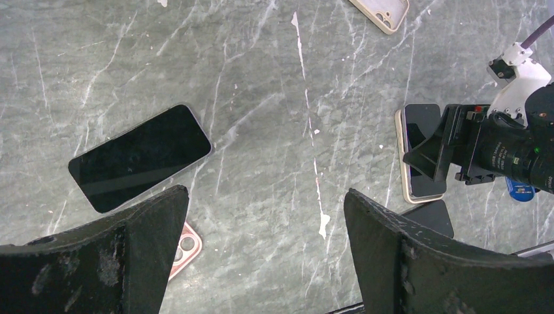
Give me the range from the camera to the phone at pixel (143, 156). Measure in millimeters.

around 327 millimeters

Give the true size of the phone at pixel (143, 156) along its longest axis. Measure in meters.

around 0.147 meters

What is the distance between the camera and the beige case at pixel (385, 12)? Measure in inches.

around 18.0 inches

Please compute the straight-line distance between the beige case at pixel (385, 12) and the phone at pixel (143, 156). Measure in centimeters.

around 42.9 centimeters

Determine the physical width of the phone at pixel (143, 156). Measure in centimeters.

around 6.8 centimeters

